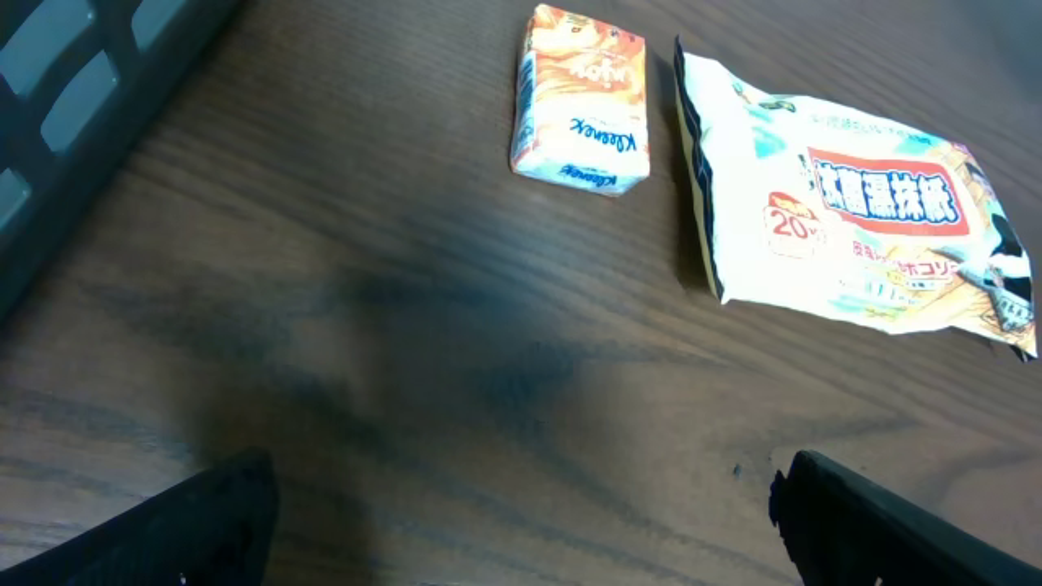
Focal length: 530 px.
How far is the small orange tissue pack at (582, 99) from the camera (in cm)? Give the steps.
Physical span ~ 5.4 cm
Endpoints: (516, 94), (646, 105)
Span in pixels = sqrt((646 - 516)**2 + (105 - 94)**2) = 130 px
Depth = focal length * physical span / span in pixels = 530 * 5.4 / 130 = 22.0 cm
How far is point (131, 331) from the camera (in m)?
0.154
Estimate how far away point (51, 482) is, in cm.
13.8
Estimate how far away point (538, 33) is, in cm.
21.4
